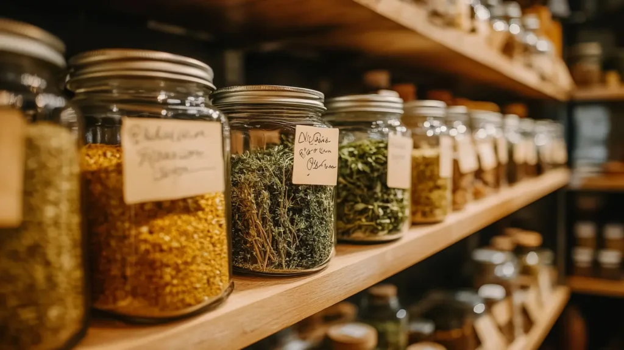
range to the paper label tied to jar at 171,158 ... 395mm
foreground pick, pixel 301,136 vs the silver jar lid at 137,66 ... the silver jar lid at 137,66
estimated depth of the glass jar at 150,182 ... 384mm
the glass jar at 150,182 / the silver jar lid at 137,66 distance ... 75mm
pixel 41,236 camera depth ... 334mm
